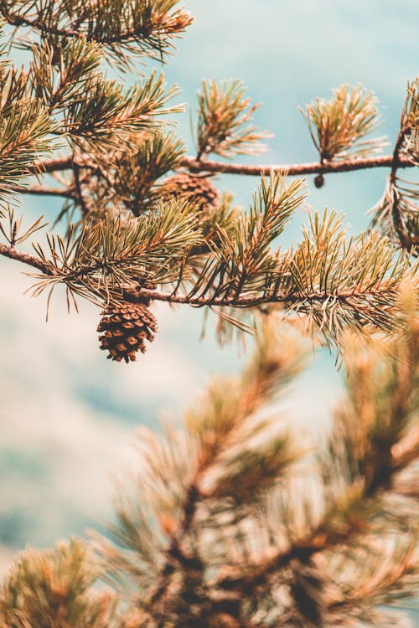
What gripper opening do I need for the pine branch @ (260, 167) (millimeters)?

8 millimeters.

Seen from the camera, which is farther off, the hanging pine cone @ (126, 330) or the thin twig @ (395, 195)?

The thin twig.

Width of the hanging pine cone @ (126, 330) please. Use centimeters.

4.2 centimeters.

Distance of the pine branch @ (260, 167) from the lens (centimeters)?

70.6 centimeters.

